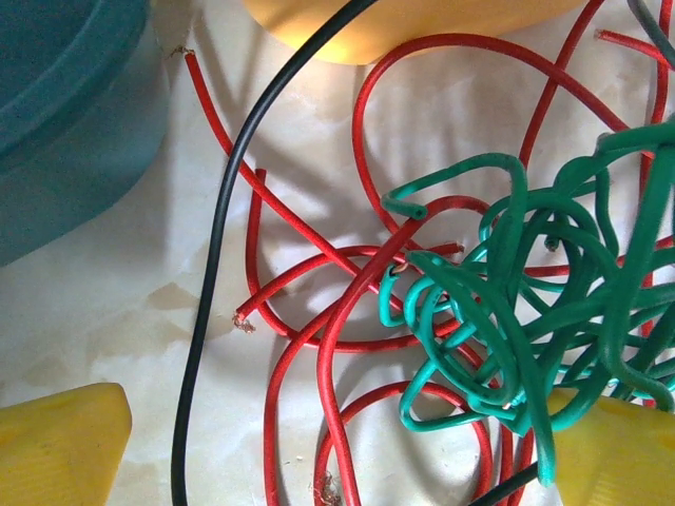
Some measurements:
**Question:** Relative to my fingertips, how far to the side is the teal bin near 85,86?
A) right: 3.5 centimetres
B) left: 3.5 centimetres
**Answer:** B

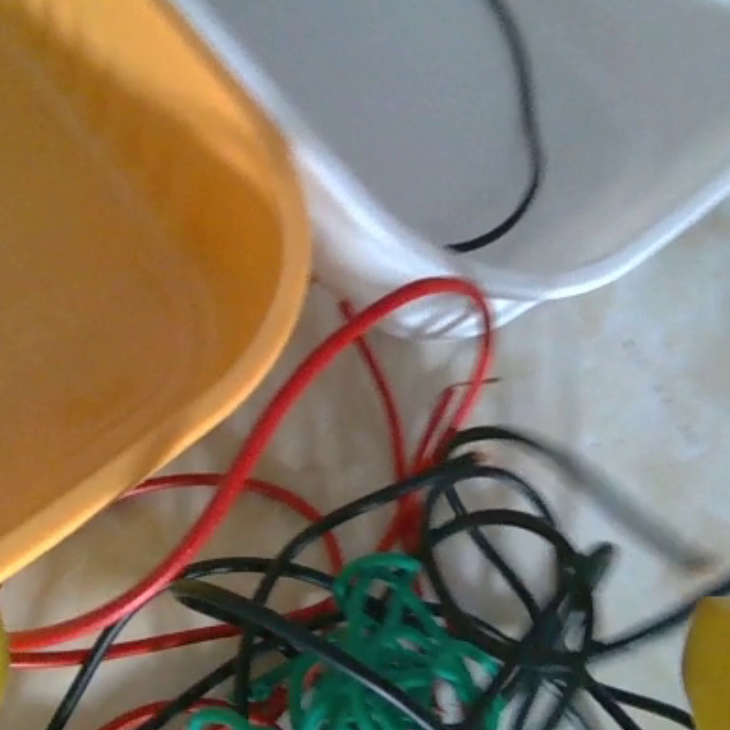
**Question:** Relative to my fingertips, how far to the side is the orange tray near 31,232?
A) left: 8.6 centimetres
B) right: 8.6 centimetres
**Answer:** A

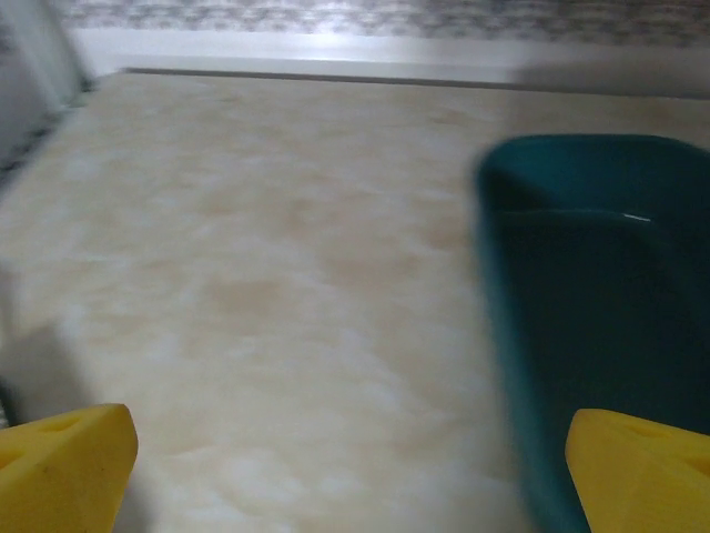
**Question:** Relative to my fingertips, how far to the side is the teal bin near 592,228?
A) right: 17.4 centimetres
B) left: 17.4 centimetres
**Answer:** A

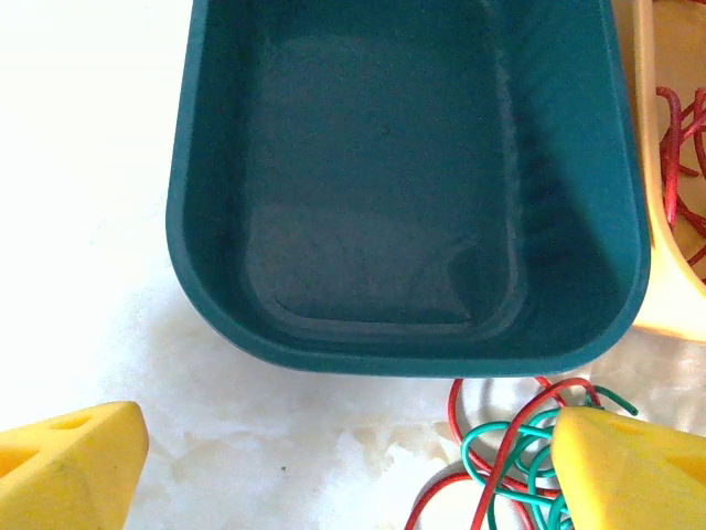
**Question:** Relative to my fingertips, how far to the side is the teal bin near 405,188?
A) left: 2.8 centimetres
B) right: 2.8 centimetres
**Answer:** B

